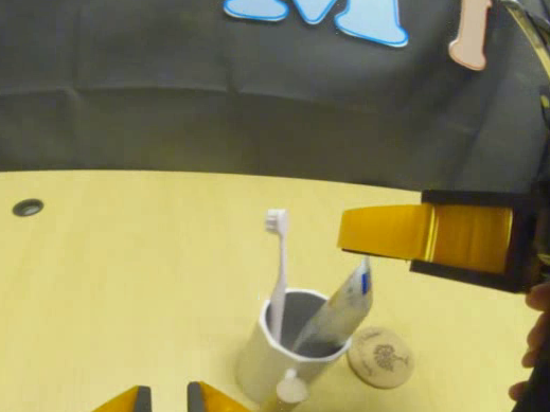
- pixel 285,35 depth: 62.1 cm
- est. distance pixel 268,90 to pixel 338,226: 33.7 cm
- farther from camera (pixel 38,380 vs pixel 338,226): pixel 338,226
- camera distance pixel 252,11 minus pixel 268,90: -10.0 cm
